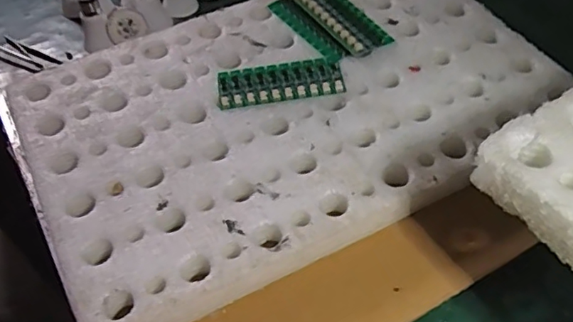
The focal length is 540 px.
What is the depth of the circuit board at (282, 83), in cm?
60.6
